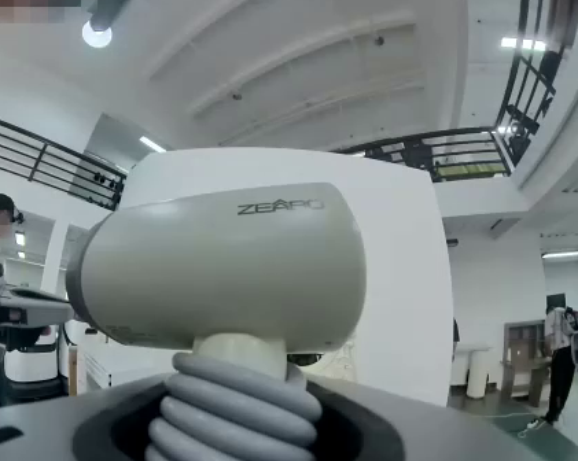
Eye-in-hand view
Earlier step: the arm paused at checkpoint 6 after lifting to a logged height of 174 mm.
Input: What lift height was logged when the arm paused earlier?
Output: 174 mm
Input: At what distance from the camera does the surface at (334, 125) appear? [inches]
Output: 205.8
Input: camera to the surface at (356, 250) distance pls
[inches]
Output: 3.2
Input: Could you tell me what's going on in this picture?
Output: A pale hair dryer-like device with a coiled grey cord around its handle fills the foreground of a bright, white indoor space with railings above and people at the edges.
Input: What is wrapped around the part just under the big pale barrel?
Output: A coiled grey cord
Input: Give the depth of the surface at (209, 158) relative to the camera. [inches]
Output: 78.2
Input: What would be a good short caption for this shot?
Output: Pale dryer-like device in a white workspace
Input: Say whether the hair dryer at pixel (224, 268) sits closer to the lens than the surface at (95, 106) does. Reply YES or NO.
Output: YES
